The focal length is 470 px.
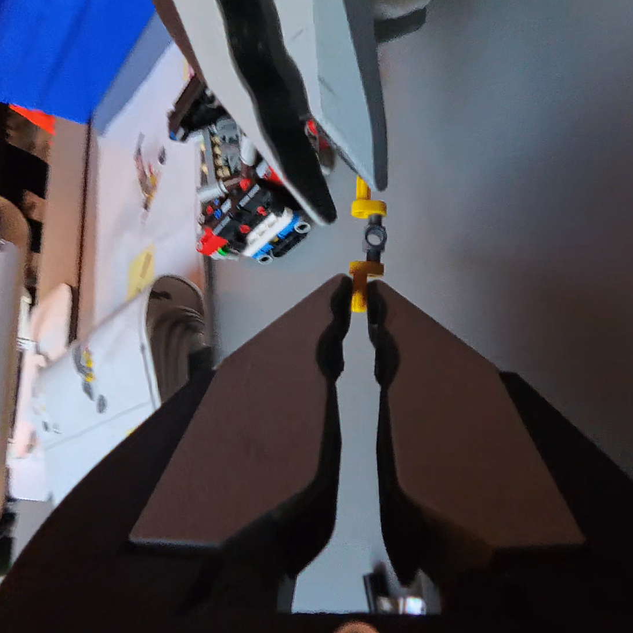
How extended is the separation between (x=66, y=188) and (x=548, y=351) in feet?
2.091

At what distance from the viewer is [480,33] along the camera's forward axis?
17.7 cm

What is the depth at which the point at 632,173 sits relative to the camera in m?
0.128

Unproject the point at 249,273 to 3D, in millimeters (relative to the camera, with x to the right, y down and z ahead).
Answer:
(-36, -25, 274)

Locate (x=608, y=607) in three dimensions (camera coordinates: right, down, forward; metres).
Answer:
(0.036, 0.036, 0.053)

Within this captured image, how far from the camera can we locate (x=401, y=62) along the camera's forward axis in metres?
0.207

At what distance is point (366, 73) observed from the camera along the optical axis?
12.6 centimetres

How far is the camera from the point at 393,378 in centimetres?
9.3

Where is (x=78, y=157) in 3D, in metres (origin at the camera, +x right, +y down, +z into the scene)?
(-0.281, -0.192, 0.603)

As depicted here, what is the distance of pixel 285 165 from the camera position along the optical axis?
152 mm

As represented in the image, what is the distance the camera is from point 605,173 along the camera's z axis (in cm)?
13.3

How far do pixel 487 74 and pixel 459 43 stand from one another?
0.023 m

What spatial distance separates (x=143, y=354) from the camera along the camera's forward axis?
0.269 m

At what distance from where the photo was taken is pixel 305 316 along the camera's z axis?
0.370 feet
